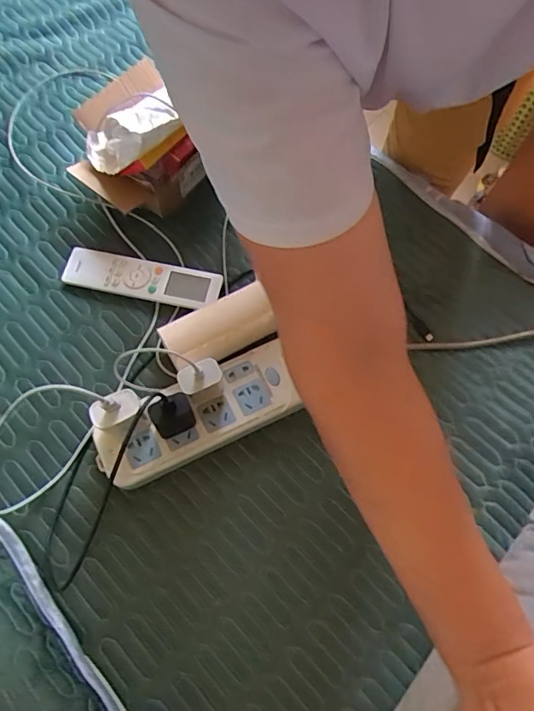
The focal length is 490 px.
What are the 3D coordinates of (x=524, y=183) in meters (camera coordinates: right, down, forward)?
(0.323, -0.216, 0.621)

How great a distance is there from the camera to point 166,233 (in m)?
0.628

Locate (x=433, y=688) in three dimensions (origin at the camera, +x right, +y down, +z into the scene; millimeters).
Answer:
(138, 275, 408)

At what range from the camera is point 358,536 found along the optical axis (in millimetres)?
489

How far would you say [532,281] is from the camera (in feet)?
2.033

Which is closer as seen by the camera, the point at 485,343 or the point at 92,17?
the point at 485,343

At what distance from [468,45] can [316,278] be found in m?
0.135

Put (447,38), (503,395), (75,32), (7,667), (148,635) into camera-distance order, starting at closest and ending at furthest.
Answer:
1. (447,38)
2. (7,667)
3. (148,635)
4. (503,395)
5. (75,32)

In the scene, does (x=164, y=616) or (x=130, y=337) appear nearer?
(x=164, y=616)

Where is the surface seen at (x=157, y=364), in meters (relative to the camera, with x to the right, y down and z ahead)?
(-0.128, 0.010, 0.576)

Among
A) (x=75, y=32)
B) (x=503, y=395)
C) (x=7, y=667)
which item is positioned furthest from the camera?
(x=75, y=32)

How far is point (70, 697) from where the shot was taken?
0.405 metres

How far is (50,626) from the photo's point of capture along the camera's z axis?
45.2 centimetres

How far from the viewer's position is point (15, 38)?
78.6 cm

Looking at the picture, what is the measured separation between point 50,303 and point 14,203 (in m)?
0.171

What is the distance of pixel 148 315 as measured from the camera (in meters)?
0.592

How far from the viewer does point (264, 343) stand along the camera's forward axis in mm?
554

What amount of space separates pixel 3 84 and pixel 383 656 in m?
0.914

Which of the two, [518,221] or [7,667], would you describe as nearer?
[7,667]

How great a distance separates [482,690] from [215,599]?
0.850 feet

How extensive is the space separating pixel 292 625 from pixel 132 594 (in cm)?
15.7

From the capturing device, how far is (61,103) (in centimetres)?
74.0

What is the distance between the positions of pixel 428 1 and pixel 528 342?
0.462m
